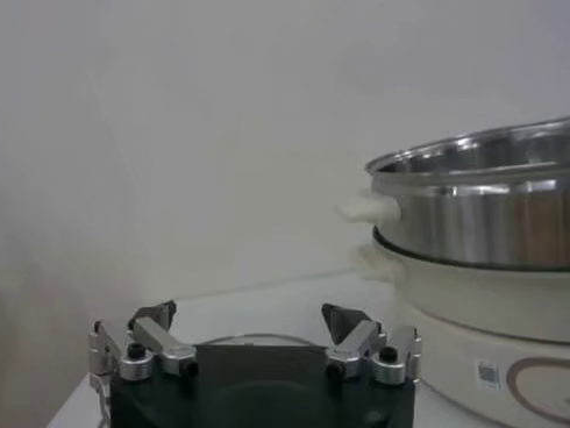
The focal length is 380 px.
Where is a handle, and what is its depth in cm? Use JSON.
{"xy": [376, 209], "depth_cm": 34.4}
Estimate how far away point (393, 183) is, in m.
0.338
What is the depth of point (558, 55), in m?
0.575
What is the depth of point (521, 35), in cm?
57.6
